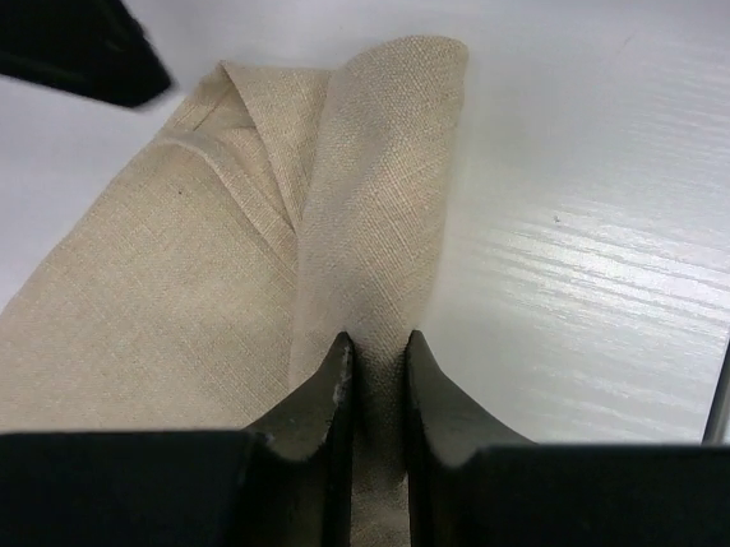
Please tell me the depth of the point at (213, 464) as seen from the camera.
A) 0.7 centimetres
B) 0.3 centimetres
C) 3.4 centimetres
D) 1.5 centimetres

C

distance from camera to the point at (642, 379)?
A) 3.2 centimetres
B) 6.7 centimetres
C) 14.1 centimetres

C

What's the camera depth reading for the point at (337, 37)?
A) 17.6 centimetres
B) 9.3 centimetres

A

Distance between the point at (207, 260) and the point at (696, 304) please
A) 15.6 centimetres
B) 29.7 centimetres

A

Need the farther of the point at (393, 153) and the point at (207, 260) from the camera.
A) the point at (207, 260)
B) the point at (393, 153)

A

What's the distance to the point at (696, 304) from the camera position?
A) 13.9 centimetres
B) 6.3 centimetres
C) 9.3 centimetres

A

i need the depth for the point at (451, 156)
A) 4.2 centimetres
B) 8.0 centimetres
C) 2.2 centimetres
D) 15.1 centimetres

D

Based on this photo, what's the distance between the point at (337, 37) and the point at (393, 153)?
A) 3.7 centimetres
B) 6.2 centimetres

B

